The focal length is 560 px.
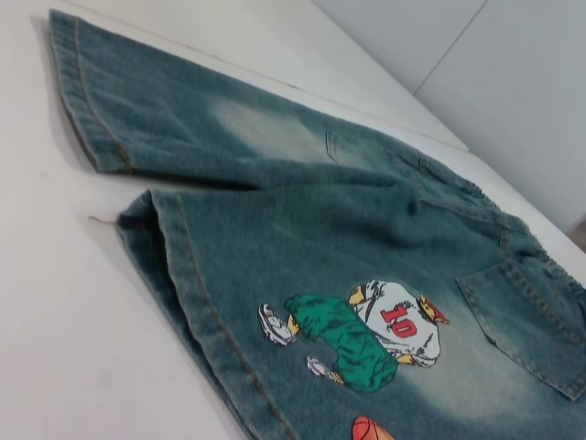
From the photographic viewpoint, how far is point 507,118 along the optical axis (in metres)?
0.948

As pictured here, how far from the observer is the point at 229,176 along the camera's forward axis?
31.0 cm

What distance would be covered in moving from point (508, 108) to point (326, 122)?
0.525 metres

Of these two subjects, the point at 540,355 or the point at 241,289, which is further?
the point at 540,355

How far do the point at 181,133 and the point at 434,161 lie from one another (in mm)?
364

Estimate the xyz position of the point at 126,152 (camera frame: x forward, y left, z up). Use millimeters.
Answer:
(280, 80, 35)

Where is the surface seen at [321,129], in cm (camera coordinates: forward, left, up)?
(53.4, -3.4, 9.0)

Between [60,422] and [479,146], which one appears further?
[479,146]

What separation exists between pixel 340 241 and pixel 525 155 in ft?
2.232

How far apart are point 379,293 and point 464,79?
77.3 cm

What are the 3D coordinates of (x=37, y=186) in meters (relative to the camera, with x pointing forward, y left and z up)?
(0.246, 0.109, 0.016)

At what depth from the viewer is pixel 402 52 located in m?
1.076

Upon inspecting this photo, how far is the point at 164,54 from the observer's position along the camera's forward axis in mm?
445

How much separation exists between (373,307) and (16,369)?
0.659ft

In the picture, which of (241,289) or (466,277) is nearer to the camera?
(241,289)

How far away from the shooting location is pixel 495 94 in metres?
0.962

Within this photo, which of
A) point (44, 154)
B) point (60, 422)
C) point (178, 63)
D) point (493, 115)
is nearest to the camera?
point (60, 422)

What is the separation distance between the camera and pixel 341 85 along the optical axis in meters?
0.769

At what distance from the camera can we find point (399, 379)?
28.2 cm

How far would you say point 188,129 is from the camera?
1.218 feet

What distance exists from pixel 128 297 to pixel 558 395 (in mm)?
291

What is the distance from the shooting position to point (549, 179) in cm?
90.6

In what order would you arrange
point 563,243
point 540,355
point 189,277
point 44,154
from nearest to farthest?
1. point 189,277
2. point 44,154
3. point 540,355
4. point 563,243
